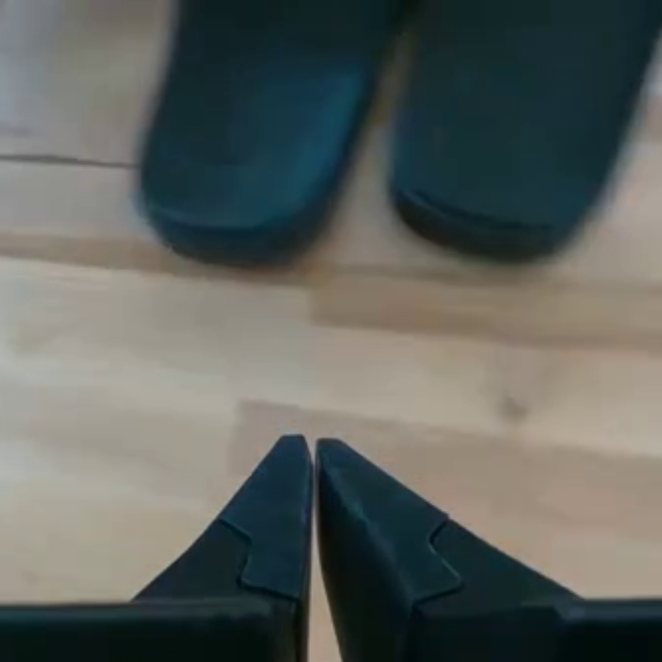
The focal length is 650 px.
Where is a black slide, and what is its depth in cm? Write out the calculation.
Location: (530, 68)
Edges: (402, 97), (623, 137)
Size in pixels = √((623 − 402)² + (137 − 97)²) = 225 px
Physical size ≈ 7.1 cm
Distance from the camera = focal length × physical size / size in pixels = 650 × 7.1 / 225 = 20.5 cm
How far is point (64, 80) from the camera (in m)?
0.280
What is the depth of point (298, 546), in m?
0.068
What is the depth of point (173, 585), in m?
0.060
